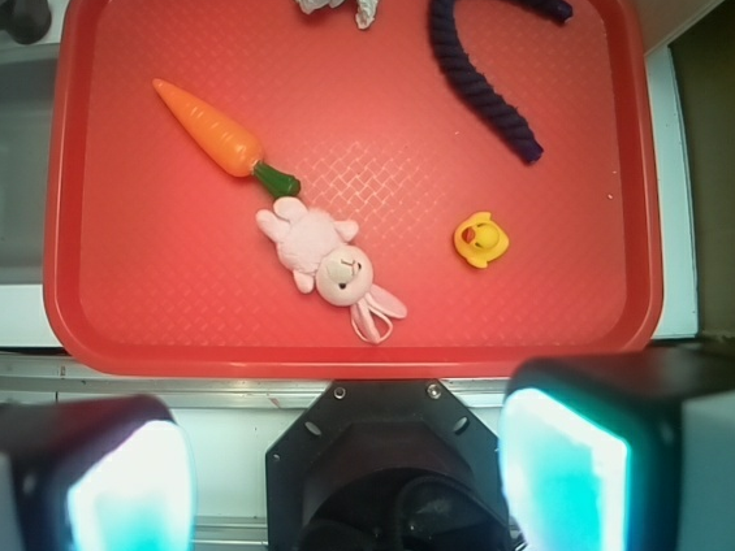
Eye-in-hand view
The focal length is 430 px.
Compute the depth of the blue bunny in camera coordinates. This image doesn't seem to have a blue bunny in it.
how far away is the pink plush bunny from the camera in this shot ~25.5 centimetres.
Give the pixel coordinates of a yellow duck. (481,238)
